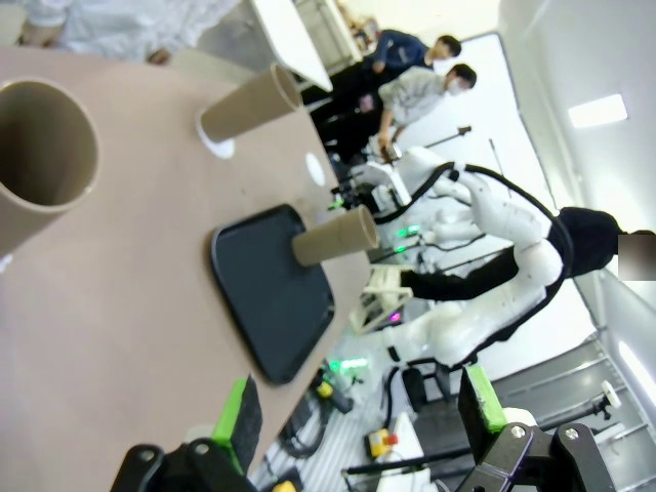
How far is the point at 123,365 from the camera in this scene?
32.8 centimetres

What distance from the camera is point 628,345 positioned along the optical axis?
280.3cm

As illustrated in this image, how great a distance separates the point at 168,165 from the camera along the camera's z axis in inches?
19.11

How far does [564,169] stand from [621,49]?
165.7 cm

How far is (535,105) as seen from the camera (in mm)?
2962

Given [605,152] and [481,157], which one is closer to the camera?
[605,152]

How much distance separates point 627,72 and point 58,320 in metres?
2.75

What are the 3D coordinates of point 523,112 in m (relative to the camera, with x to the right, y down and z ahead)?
(1.839, -1.316, 3.036)

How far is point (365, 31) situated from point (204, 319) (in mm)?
4807

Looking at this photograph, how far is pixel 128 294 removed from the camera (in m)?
0.36

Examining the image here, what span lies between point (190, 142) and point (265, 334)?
0.32 metres

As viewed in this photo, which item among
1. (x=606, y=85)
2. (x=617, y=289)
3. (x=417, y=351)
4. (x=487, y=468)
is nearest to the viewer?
(x=487, y=468)

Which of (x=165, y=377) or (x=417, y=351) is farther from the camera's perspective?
(x=417, y=351)

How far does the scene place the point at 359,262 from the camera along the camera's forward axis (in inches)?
44.24

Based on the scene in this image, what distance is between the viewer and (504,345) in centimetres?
319.1

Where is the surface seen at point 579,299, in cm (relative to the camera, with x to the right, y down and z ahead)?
(234.0, 44.4, 292.4)

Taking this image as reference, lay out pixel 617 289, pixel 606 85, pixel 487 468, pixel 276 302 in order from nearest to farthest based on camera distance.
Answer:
pixel 487 468
pixel 276 302
pixel 606 85
pixel 617 289

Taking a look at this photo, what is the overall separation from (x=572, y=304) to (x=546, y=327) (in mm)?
326

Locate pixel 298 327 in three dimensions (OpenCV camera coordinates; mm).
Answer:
(-53, 138, 674)

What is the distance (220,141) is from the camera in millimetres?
620

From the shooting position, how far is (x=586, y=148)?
2.58 m

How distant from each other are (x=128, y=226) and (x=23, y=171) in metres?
0.18

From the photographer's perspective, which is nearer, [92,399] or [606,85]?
[92,399]
